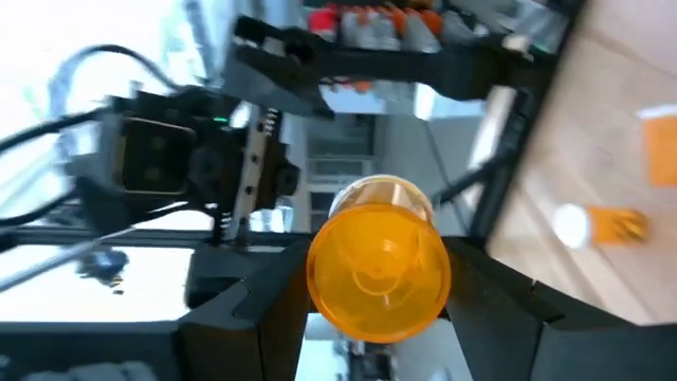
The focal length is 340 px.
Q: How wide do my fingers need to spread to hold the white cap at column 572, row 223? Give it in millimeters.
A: 40 mm
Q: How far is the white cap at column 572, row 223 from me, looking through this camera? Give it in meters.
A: 0.356 m
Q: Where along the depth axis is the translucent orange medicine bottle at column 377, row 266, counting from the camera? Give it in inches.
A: 3.6 in
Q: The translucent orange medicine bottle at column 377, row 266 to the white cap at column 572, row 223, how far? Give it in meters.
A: 0.354 m
